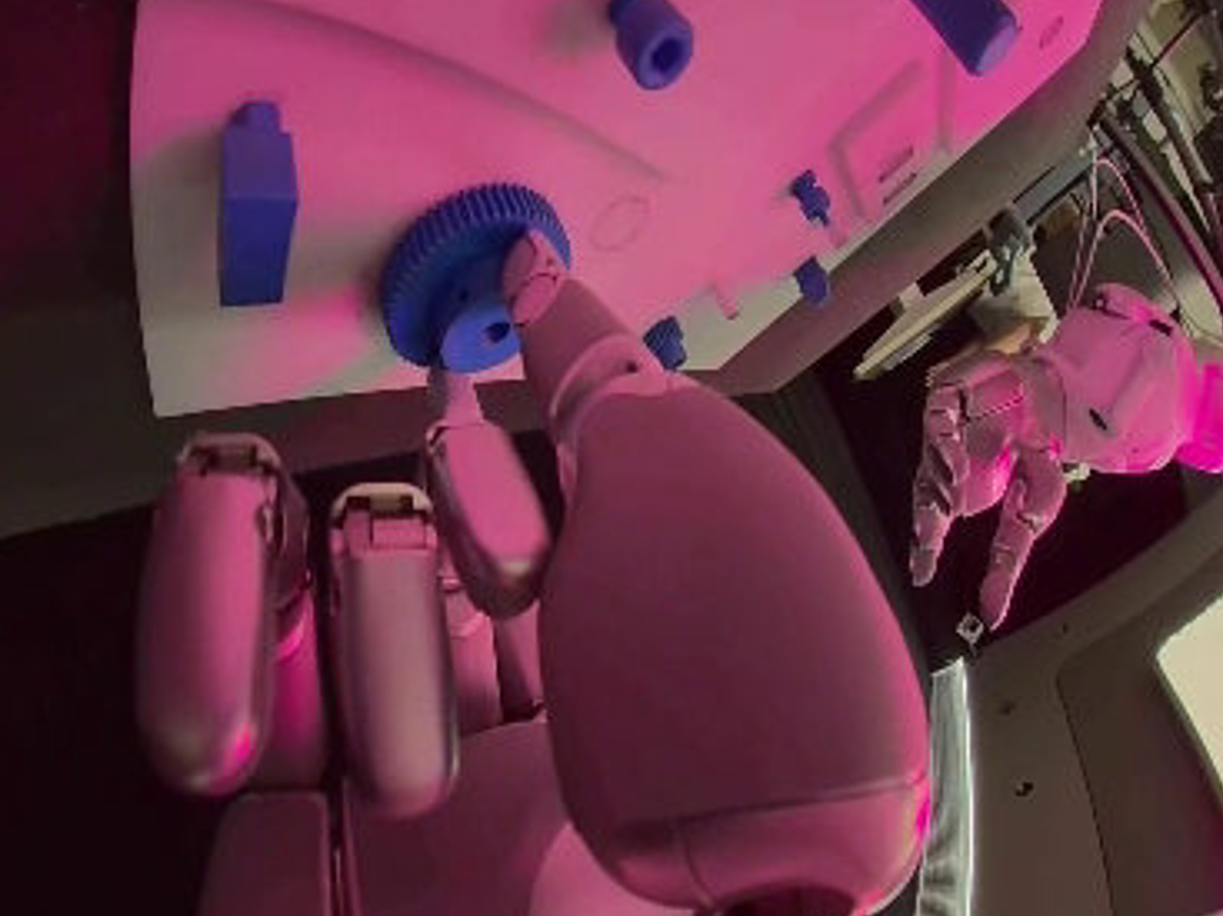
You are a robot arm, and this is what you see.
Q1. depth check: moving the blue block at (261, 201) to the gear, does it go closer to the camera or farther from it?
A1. farther

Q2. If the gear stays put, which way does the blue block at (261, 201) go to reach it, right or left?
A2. right

